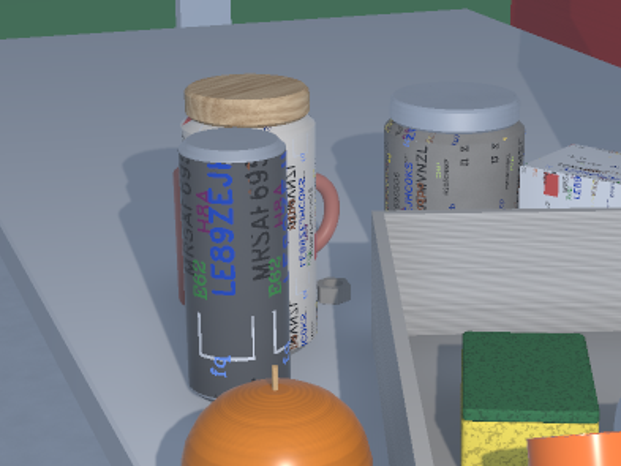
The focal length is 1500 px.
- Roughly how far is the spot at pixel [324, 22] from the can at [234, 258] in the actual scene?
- Approx. 42.2 in
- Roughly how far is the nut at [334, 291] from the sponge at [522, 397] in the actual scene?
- Approx. 9.3 in
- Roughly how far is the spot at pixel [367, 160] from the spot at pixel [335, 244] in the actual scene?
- Approx. 8.3 in
